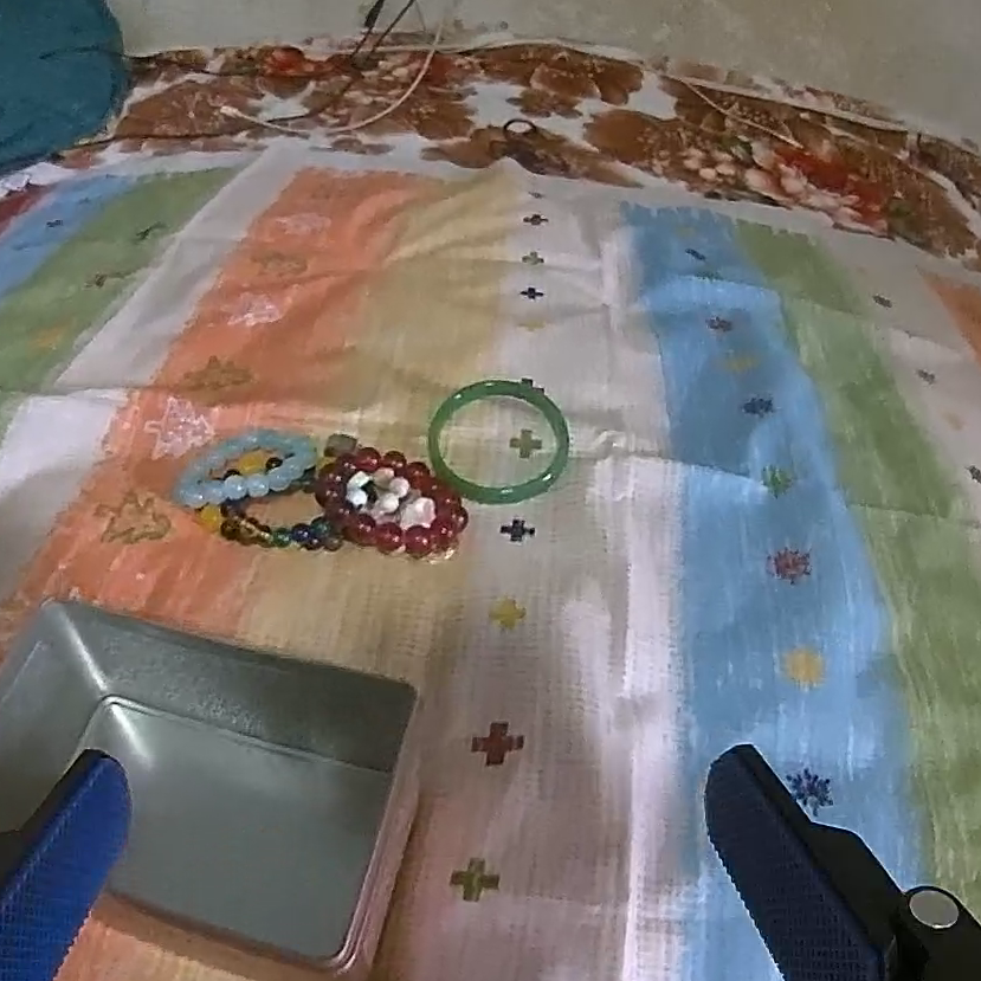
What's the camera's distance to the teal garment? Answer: Approximately 71.9 centimeters
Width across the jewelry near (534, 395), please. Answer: Approximately 7.4 centimeters
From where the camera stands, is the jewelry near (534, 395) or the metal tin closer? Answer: The metal tin
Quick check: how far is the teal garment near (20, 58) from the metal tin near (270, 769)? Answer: Approximately 104.6 centimeters
